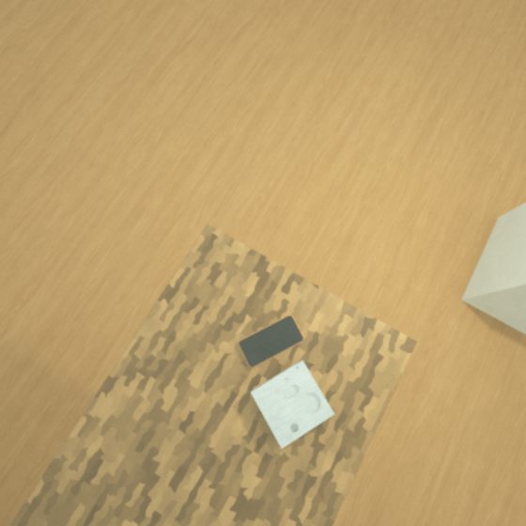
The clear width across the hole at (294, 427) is 19 mm.
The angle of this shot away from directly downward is 14°.
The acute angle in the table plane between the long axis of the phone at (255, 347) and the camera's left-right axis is 27°.
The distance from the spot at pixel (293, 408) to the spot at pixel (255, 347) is 162 mm.
